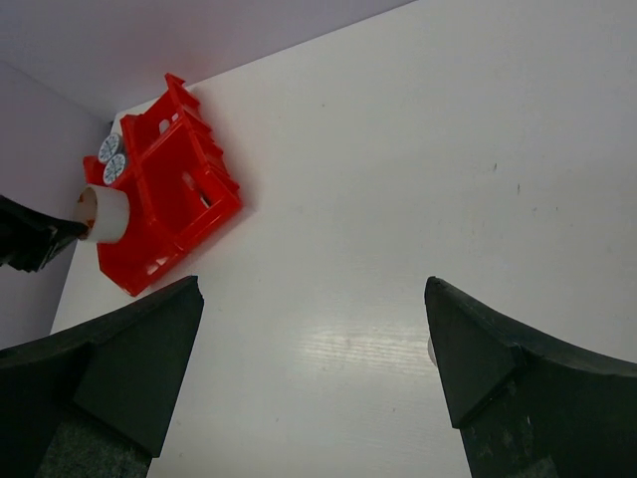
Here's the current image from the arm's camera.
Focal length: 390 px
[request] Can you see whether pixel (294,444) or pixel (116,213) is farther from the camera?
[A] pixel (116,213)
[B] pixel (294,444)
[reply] A
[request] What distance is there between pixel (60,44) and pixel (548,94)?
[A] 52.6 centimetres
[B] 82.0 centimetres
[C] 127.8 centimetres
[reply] B
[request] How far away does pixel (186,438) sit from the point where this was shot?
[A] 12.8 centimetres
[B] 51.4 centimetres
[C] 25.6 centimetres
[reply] B
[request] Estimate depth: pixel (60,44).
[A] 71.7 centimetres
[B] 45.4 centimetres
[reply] A
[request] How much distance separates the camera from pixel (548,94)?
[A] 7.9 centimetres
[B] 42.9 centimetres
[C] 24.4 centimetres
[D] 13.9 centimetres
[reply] B
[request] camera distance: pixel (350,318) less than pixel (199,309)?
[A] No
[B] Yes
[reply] A
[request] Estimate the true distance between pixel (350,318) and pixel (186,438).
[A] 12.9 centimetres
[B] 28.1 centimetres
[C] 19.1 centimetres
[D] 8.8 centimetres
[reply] B
